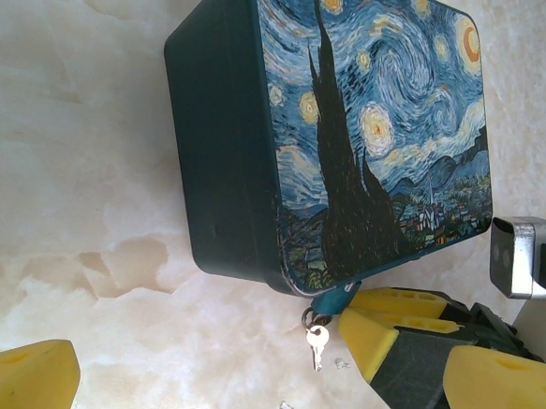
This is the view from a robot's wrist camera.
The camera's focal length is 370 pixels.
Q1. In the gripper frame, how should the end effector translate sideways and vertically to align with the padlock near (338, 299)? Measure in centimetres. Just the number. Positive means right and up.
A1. (4.7, -6.6)

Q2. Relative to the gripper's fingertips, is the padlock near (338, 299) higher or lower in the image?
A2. higher

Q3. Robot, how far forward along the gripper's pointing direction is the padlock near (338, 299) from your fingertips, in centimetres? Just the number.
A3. 11.3

